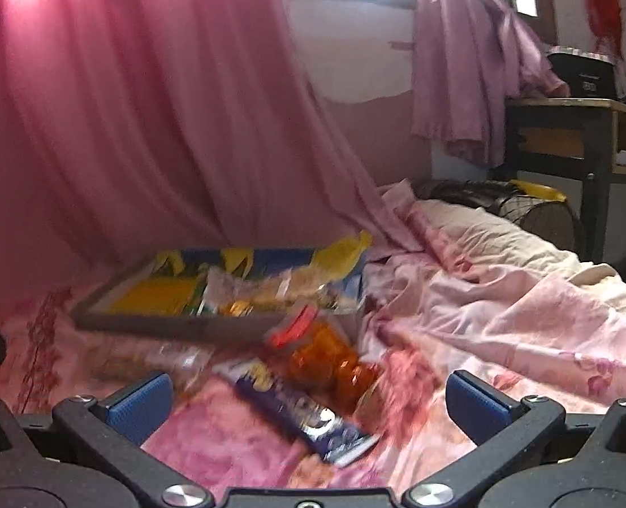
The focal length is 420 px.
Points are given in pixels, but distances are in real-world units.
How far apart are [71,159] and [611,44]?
1735mm

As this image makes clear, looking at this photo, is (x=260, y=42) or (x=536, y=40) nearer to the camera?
(x=260, y=42)

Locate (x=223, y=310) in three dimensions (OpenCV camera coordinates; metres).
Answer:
(-0.104, 0.066, 0.484)

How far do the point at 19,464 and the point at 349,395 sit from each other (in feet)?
1.080

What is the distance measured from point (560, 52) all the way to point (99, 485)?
1159 mm

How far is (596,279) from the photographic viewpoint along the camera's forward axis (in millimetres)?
437

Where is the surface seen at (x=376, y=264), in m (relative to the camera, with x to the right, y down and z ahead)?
(0.103, 0.016, 0.683)

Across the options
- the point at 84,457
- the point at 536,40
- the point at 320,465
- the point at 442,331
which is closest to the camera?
the point at 84,457

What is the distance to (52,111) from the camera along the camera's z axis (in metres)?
0.590

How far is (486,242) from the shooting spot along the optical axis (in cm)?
59.5

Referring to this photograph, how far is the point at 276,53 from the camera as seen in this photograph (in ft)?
2.350

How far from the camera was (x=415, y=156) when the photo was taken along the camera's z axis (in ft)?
3.275

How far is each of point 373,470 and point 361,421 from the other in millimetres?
64

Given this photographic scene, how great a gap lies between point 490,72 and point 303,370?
2.845 feet

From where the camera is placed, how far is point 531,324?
42.4 centimetres

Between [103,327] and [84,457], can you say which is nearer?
[84,457]

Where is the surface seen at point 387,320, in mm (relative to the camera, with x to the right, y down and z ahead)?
(87, 77, 485)

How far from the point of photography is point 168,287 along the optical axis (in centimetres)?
61.7

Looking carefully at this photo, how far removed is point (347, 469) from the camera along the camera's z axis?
274 mm

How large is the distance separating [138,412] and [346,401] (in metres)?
0.282

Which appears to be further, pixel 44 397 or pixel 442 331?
pixel 442 331

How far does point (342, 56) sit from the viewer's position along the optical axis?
0.882 meters

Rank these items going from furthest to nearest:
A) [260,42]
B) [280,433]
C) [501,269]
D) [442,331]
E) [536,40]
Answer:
[536,40], [260,42], [501,269], [442,331], [280,433]
